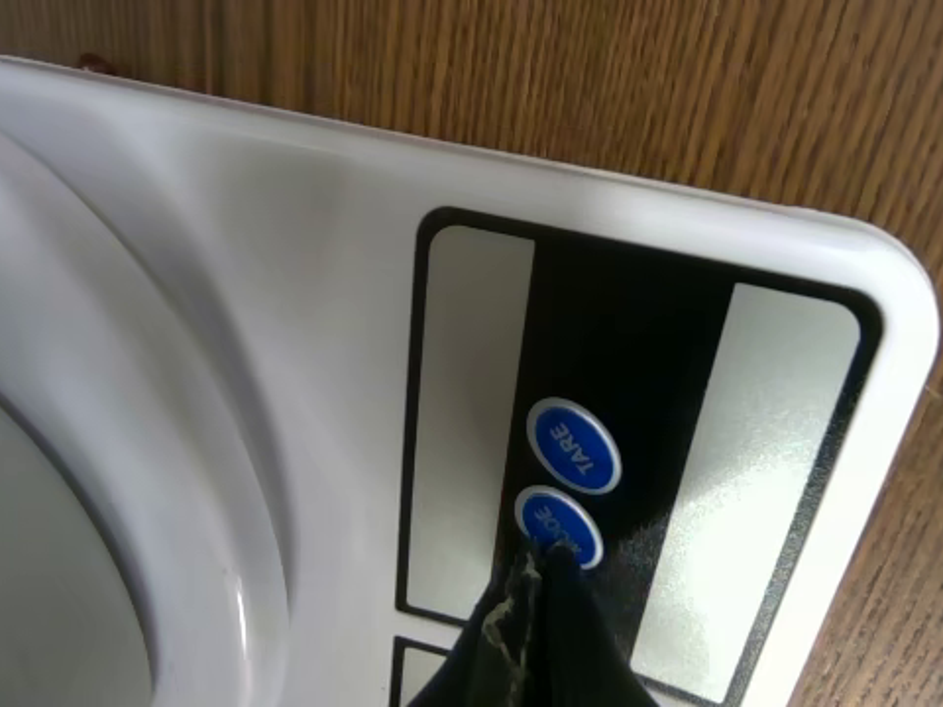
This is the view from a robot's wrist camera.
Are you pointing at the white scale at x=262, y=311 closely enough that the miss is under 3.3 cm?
no
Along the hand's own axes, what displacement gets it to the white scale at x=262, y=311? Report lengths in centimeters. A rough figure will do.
Move the gripper 4 cm left, 4 cm up and 2 cm forward.
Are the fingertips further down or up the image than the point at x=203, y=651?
The fingertips are further up in the image.
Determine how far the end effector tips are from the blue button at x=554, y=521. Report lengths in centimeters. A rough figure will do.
The blue button at x=554, y=521 is 1 cm away.
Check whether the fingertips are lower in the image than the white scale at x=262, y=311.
Yes.
